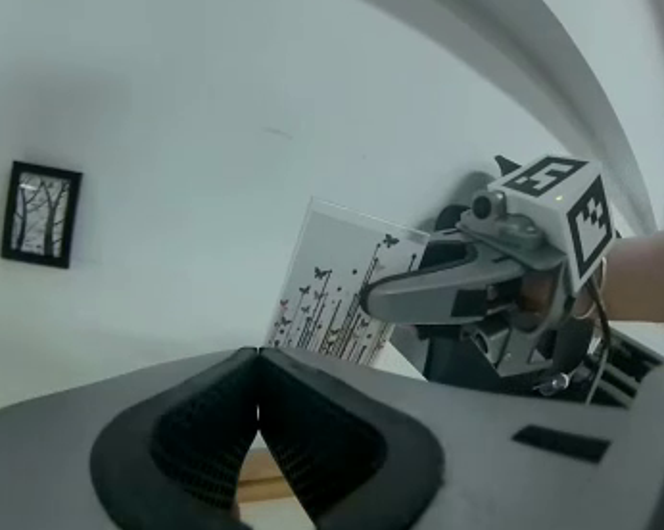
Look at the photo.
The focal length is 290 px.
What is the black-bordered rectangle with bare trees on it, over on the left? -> It is a framed picture hanging on the wall.
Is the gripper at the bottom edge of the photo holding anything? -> It doesn't appear to be clearly gripping anything, though a clear sheet with a dark butterfly and stem print is right by its closed tips.
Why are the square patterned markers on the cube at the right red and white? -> They aren't red and white; the markers are black and white.
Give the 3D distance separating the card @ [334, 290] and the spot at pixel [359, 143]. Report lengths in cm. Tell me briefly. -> The estimated distance from the spot at pixel [359, 143] to the card @ [334, 290] is 39.9 centimeters.
